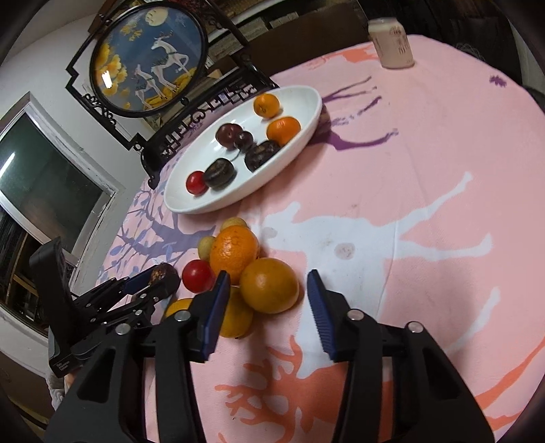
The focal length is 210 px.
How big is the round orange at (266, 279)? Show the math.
True size ~ 3.6 cm
Edge pixels: (256, 259), (282, 312)
Size in pixels = sqrt((282 - 256)**2 + (312 - 259)**2) = 59 px
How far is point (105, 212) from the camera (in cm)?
105.1
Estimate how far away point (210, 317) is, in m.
0.079
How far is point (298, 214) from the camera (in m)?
0.174
